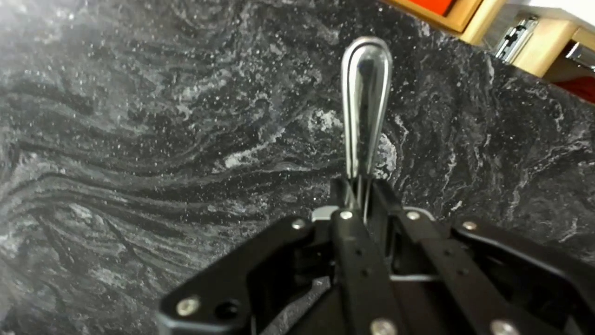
The silvery butter knife @ (366, 92) and the point at (22, 266) are 45.2 centimeters apart.
The z-distance from the camera to the silvery butter knife @ (366, 92) is 15.3 centimeters.
The 3D distance between the point at (362, 130) and the point at (233, 228) comes to 23.6 centimeters.
